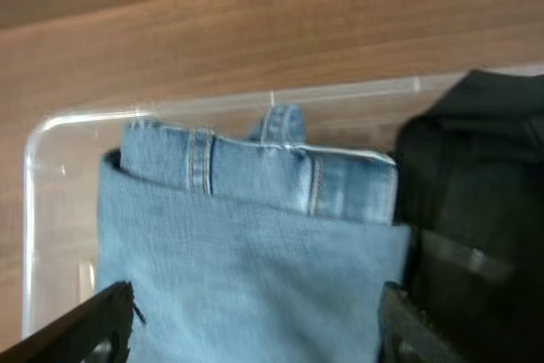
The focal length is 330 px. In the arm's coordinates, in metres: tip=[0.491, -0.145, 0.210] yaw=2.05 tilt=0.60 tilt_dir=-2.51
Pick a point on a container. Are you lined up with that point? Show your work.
Container: pixel (357, 112)
Spot straight below the gripper: (282, 248)
Gap right in the image ≈ 0.074 m
Gap up in the image ≈ 0.131 m
Image right, in the arm's axes = (cos(yaw), sin(yaw)) = (cos(2.05), sin(2.05)) = (-0.461, 0.887)
Image up, in the arm's axes = (-sin(yaw), cos(yaw)) = (-0.887, -0.461)
Move = gap right * image right + gap up * image up = 0.074 * (-0.461, 0.887) + 0.131 * (-0.887, -0.461) = (-0.150, 0.005) m
Target = tip + move = (0.491, -0.145) + (-0.150, 0.005) = (0.341, -0.140) m
Length of the move = sqrt((-0.150)^2 + 0.005^2) = 0.150 m
Lined up (within 0.02 m)? 0.150 >= 0.02, so no
